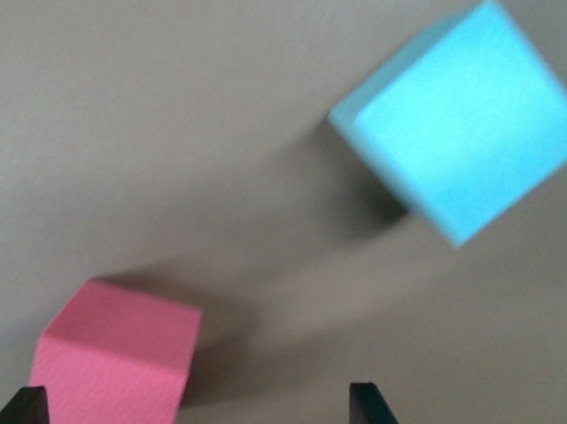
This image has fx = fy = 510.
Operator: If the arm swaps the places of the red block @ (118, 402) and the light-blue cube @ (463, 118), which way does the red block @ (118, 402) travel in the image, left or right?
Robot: right
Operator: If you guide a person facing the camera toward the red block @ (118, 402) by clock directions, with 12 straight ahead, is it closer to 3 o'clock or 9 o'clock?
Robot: 3 o'clock
